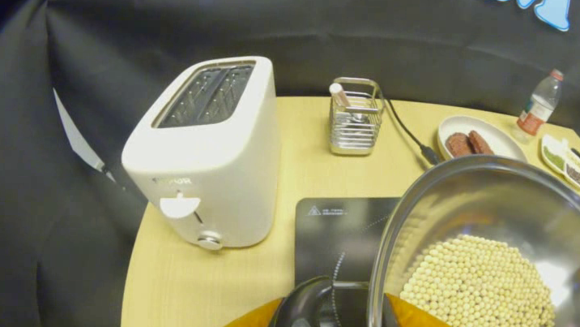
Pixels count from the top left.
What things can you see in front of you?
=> Toaster, wire basket, metal bowl, plate, bottle, black hot plate
Measure the straight-line distance from the black induction cooktop near (336,231) to the point near (500,211). (in metres) A rough figure will do.
=> 0.17 m.
How far is the white toaster near (207,157) located from the spot at pixel (493,191)? (in metres) A rough figure will do.
=> 0.24 m.
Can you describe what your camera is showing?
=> A light wooden table against a dark backdrop holds a white toaster, a small wire basket, a black cooktop, a plate of brown food and a bottle, with a large metal bowl of pale round beans or pellets in the foreground.
